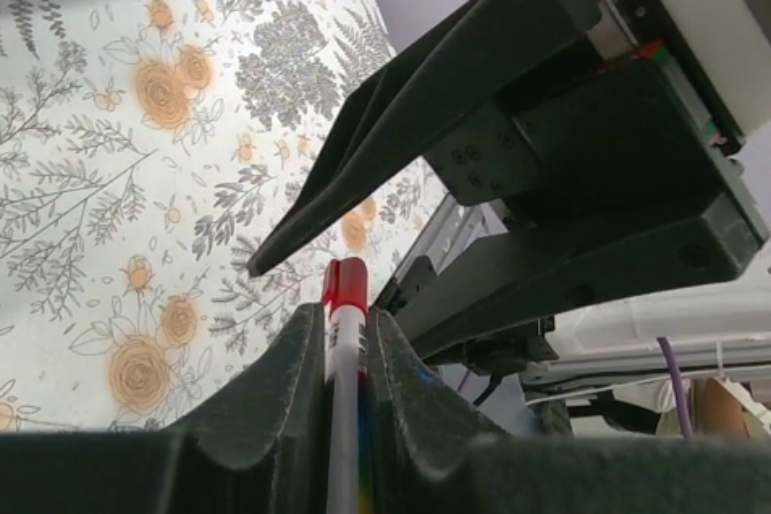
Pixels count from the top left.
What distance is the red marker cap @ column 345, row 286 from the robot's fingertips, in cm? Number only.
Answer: 4
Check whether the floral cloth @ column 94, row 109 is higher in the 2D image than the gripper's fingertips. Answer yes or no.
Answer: yes
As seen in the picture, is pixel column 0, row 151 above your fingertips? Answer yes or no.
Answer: yes
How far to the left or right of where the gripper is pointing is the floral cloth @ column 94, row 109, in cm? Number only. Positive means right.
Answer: -14
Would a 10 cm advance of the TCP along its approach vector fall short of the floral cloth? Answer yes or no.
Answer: yes
